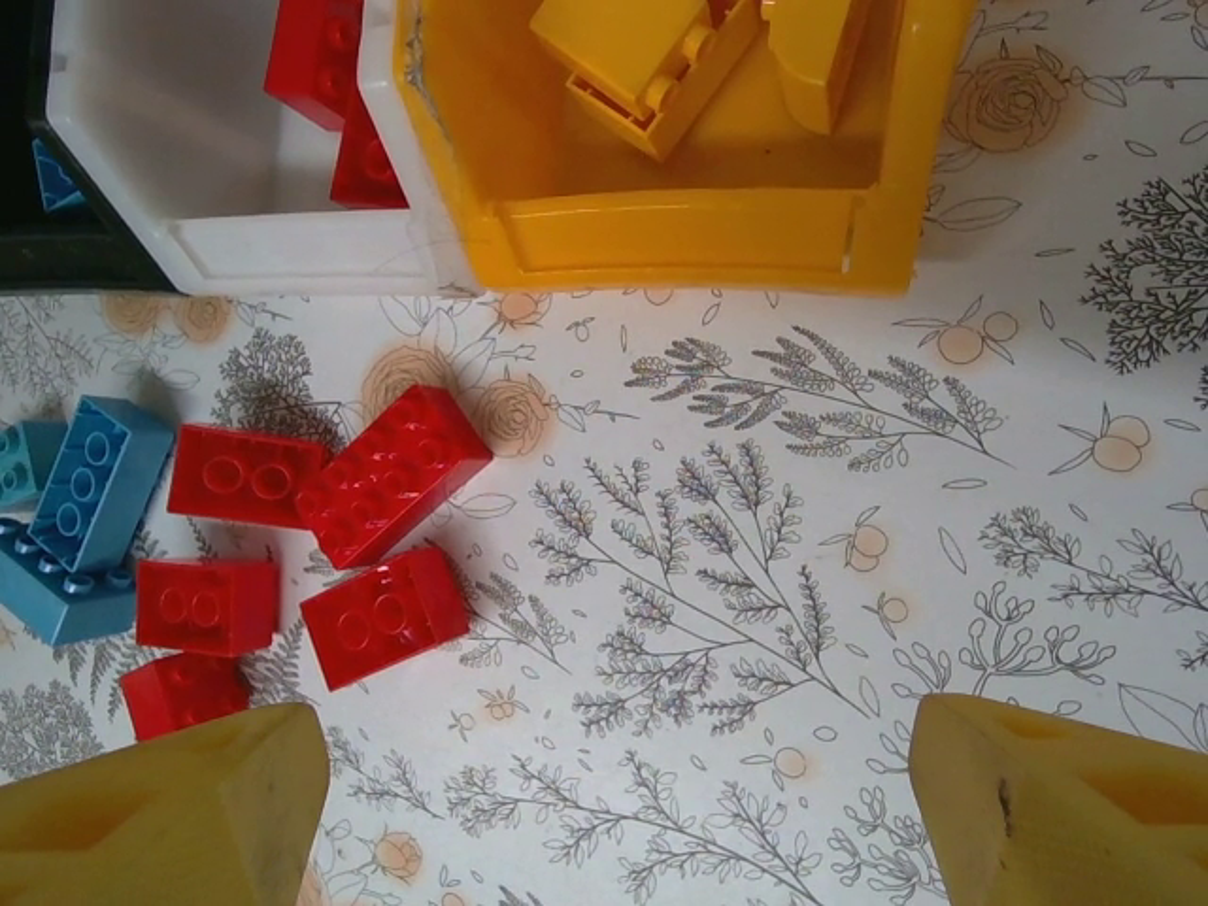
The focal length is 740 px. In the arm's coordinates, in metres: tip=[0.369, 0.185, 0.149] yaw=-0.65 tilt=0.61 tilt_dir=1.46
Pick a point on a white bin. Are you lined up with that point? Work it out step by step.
White bin: pixel (210, 170)
Going straight down, the gripper lands at: (766, 599)
Offset right in the image: about -0.182 m
Offset up in the image: about 0.148 m
Image right, in the arm's axes = (cos(yaw), sin(yaw)) = (cos(-0.65), sin(-0.65)) = (0.796, -0.605)
Image up, in the arm's axes = (-sin(yaw), cos(yaw)) = (0.605, 0.796)
Move = offset right * image right + offset up * image up = -0.182 * (0.796, -0.605) + 0.148 * (0.605, 0.796) = (-0.055, 0.228) m
Target = tip + move = (0.369, 0.185) + (-0.055, 0.228) = (0.314, 0.413) m
Length of the move = sqrt((-0.055)^2 + 0.228^2) = 0.235 m
Lined up (within 0.02 m)? 0.235 >= 0.02, so no
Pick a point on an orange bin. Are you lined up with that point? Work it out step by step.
Orange bin: pixel (661, 234)
Going straight down, the gripper lands at: (766, 599)
Offset right in the image: about -0.018 m
Offset up in the image: about 0.098 m
Image right, in the arm's axes = (cos(yaw), sin(yaw)) = (cos(-0.65), sin(-0.65)) = (0.796, -0.605)
Image up, in the arm's axes = (-sin(yaw), cos(yaw)) = (0.605, 0.796)
Move = offset right * image right + offset up * image up = -0.018 * (0.796, -0.605) + 0.098 * (0.605, 0.796) = (0.045, 0.089) m
Target = tip + move = (0.369, 0.185) + (0.045, 0.089) = (0.414, 0.274) m
Length of the move = sqrt(0.045^2 + 0.089^2) = 0.100 m
Lined up (within 0.02 m)? 0.100 >= 0.02, so no
